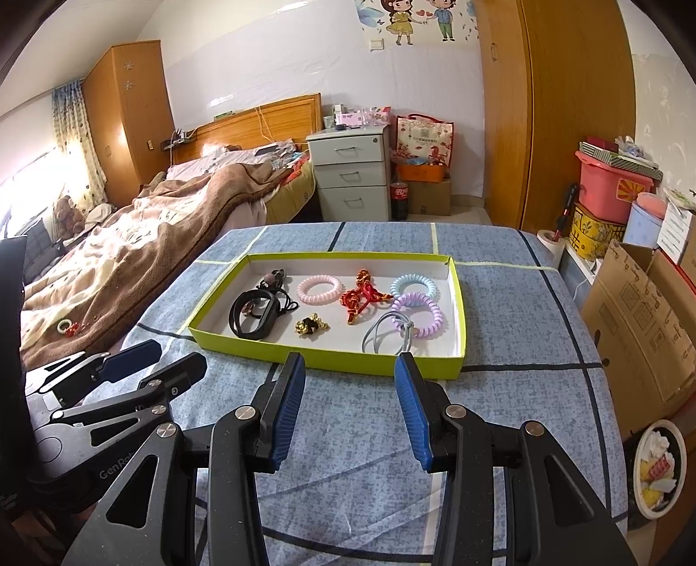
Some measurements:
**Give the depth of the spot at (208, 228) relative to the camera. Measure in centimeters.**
74.0 centimeters, roughly.

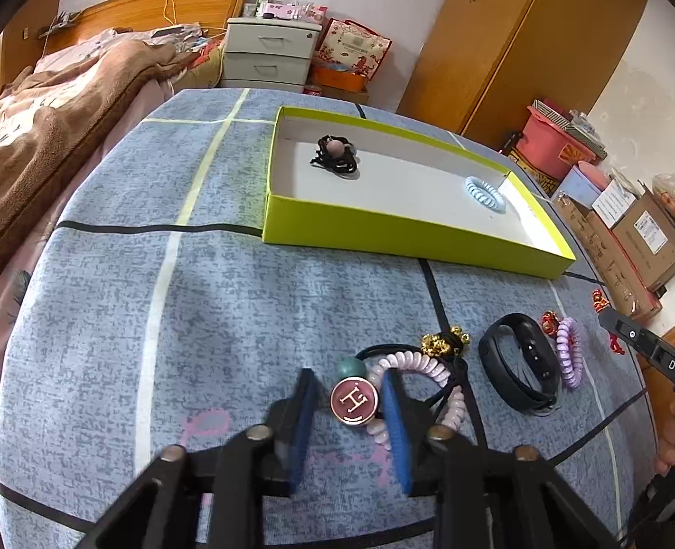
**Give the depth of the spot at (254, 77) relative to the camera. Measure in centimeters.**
104.7 centimeters, roughly.

